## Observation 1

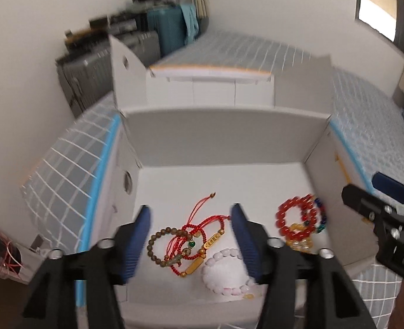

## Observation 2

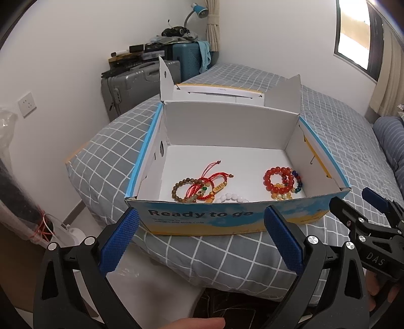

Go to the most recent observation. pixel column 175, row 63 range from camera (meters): 0.787
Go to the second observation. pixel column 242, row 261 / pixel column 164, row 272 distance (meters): 0.654
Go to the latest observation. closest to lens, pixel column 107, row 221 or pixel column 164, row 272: pixel column 107, row 221
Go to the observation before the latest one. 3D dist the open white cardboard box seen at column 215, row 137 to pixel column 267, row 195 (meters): 0.129
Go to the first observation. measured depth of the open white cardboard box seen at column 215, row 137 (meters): 0.270
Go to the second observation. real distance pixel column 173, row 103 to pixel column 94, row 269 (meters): 0.316
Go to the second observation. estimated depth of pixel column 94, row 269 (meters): 0.046
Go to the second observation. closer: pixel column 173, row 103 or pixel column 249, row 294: pixel column 249, row 294
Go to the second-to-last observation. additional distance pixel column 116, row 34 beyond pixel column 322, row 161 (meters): 0.305
